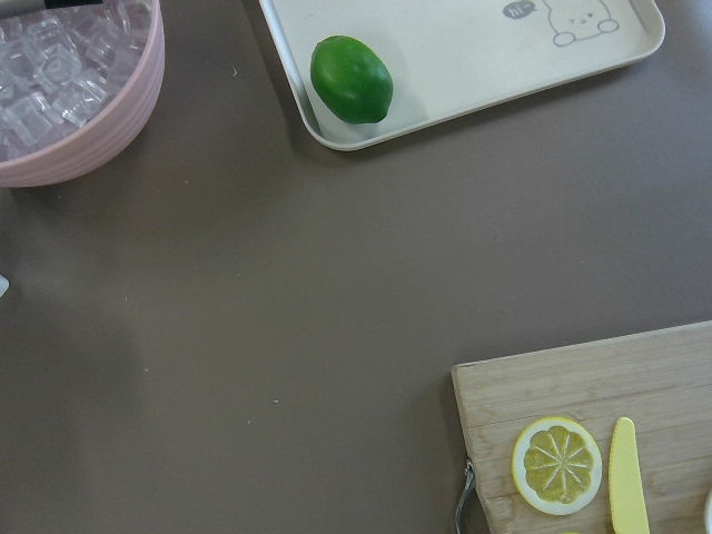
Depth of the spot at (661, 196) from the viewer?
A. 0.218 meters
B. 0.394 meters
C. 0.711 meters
B
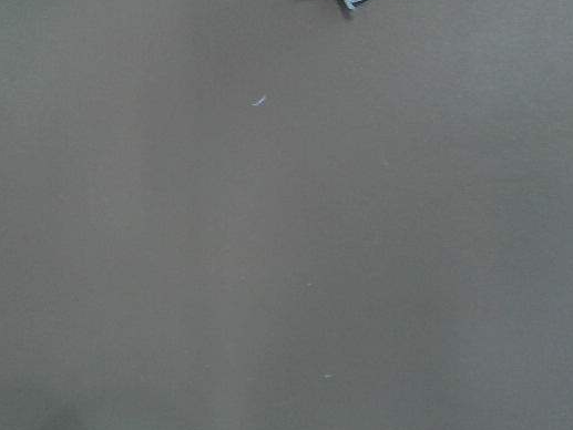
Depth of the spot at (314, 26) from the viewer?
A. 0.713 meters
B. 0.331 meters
B
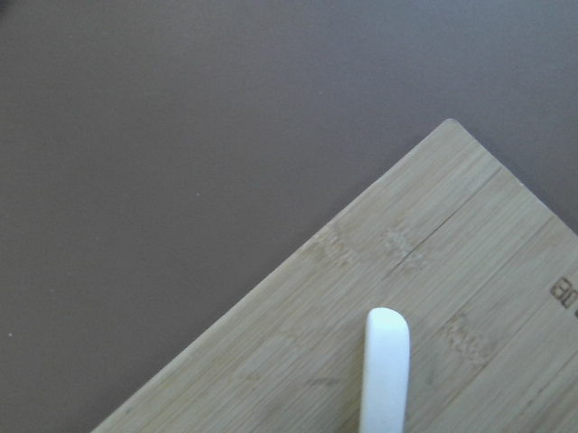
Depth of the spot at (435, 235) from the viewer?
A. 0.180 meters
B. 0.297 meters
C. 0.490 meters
A
